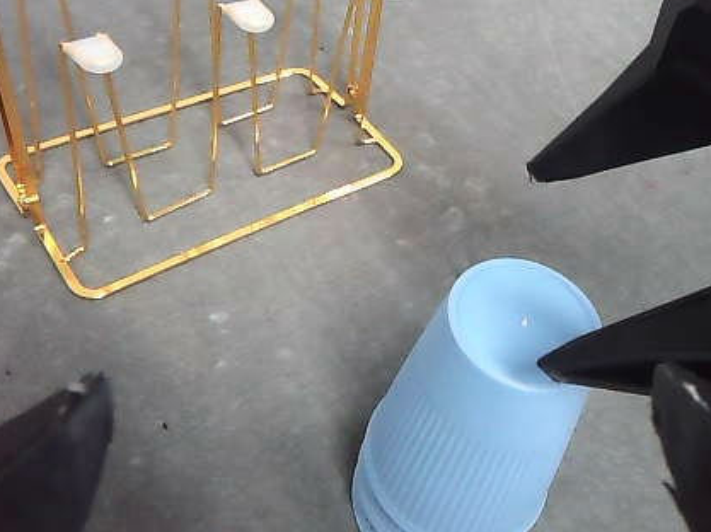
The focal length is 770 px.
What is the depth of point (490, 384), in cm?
26.5
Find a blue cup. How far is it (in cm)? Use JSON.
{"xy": [468, 433], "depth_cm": 28.1}
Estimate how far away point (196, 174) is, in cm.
49.8
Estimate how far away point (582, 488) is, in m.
0.391
